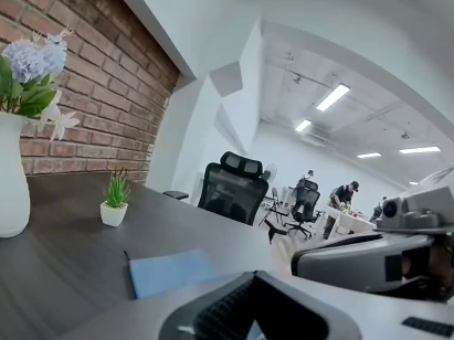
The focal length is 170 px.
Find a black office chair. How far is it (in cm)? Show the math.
Location: (231, 188)
Endpoints: (203, 176), (264, 196)
Apparent size = √((264 − 203)² + (196 − 176)²) = 64 px
True size ≈ 49.7 cm
Distance = focal length × true size ÷ apparent size = 170 × 49.7 ÷ 64 = 132.0 cm
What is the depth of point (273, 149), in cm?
459.4
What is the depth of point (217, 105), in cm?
126.1
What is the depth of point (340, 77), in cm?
241.9
